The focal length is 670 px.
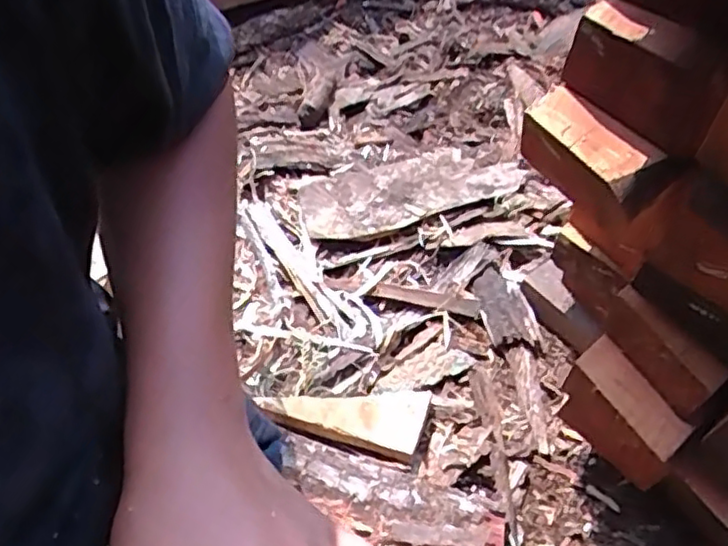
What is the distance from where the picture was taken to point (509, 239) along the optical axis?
1016 mm

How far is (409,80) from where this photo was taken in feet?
4.449

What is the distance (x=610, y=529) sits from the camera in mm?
782

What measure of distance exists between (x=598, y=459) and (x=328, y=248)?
48.9 centimetres

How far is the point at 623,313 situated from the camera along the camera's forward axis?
26.10 inches

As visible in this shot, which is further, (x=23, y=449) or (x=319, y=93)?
(x=319, y=93)

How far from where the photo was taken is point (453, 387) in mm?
896

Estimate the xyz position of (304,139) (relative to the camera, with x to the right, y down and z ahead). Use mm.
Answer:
(-110, -246, 1230)

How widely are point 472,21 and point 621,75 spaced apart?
108.5 cm

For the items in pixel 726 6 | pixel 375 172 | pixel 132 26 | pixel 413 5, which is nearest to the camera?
pixel 132 26

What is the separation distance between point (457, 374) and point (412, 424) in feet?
0.352

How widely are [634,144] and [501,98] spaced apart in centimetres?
76.6

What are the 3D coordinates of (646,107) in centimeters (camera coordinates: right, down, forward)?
(24.2, -14.2, 57.2)

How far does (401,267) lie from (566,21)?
2.348 feet

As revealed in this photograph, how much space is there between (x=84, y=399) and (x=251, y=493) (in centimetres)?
8.1

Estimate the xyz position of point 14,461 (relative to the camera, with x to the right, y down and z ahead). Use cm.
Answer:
(-13.1, 7.1, 25.0)

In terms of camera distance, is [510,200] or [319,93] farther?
[319,93]

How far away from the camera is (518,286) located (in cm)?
95.2

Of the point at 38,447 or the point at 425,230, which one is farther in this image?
the point at 425,230

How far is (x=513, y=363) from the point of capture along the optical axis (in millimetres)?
903

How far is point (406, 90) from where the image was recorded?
1.342 metres

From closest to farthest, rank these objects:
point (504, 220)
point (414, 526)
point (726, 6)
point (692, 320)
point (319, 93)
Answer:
point (726, 6), point (692, 320), point (414, 526), point (504, 220), point (319, 93)

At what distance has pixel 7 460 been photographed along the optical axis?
9.67 inches
